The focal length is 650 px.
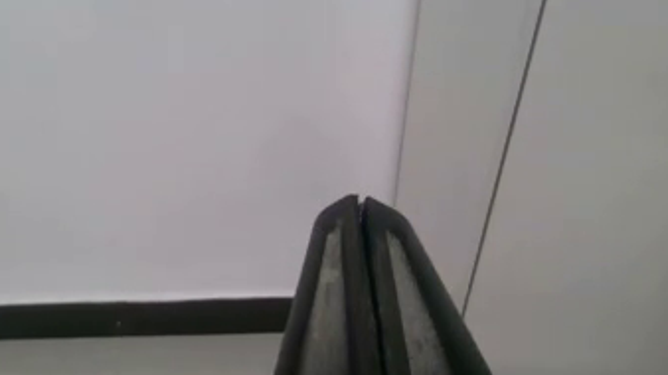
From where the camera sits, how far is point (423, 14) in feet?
2.283

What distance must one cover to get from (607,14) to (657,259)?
0.263 m

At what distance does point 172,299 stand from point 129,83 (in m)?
0.341

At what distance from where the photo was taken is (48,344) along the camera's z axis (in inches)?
36.60

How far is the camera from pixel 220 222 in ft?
2.827

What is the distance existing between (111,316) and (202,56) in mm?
428

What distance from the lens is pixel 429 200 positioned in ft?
2.240

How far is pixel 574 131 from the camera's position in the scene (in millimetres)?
485

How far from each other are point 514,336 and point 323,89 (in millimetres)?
355

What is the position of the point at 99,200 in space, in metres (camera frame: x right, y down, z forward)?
(-0.308, 0.017, 0.820)

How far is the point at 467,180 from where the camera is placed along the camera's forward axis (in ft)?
1.860

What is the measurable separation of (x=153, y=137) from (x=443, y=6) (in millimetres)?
376

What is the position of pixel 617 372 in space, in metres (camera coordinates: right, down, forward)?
(0.309, 0.203, 0.691)

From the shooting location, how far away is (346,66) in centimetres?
75.4

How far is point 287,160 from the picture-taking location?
819mm

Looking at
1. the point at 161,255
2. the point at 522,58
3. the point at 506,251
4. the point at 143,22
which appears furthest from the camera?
the point at 161,255

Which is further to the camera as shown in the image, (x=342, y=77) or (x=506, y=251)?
(x=342, y=77)

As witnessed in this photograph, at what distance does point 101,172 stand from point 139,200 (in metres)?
0.060

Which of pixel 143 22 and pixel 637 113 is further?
pixel 143 22

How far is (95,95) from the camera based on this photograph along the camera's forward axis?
0.741 m

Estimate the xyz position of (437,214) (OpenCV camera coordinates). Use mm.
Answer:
(102, 28, 649)

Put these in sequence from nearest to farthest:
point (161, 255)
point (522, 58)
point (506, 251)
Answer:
point (522, 58) < point (506, 251) < point (161, 255)

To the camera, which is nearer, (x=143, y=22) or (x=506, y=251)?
(x=506, y=251)
